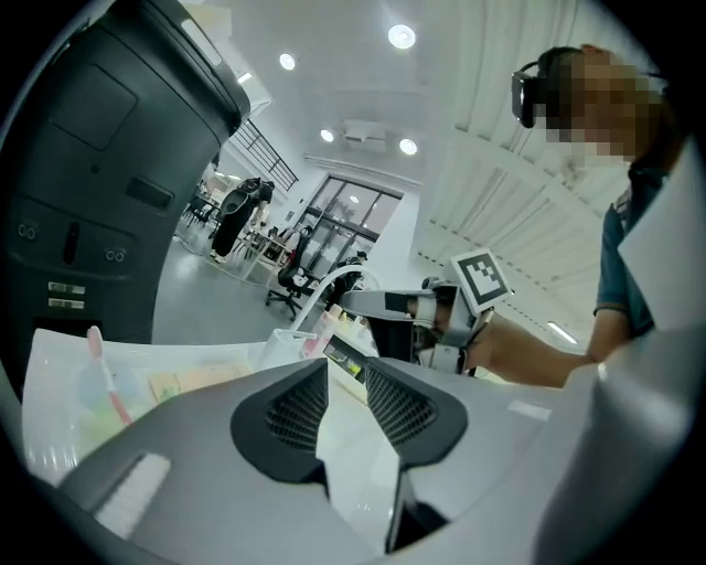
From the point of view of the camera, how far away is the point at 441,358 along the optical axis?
15.0 centimetres

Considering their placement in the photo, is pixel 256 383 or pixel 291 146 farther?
pixel 291 146

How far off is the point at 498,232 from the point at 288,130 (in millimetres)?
6791

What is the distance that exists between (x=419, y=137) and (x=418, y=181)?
1452 millimetres

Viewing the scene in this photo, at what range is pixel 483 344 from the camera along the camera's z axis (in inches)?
5.67

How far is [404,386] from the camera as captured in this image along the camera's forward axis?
0.073 meters

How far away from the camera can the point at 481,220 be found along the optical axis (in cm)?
205.5

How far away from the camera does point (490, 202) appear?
5.480ft

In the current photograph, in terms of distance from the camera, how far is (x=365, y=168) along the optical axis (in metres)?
4.975

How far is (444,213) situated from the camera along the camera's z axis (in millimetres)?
2488

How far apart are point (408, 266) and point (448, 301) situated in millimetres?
4670

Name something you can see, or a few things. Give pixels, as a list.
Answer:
- pink toothbrush (106, 379)
- clear cup (289, 348)

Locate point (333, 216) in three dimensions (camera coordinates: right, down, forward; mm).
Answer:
(-533, -2191, 5652)

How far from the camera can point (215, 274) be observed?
6.025 feet

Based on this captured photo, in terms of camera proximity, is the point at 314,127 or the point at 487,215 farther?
the point at 314,127

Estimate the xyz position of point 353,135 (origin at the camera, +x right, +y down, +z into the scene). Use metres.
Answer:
(0.140, -4.204, 3.969)

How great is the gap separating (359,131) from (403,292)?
5.746 metres

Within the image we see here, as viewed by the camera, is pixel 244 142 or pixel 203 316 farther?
pixel 244 142
